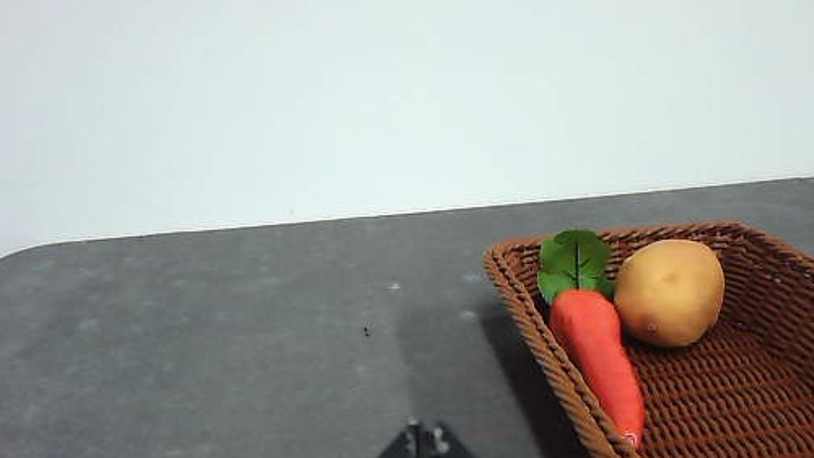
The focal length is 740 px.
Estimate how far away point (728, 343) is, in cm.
47.0
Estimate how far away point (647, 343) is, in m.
0.456
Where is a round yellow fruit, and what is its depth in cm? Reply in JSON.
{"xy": [668, 281], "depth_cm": 44.0}
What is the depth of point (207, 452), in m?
0.406
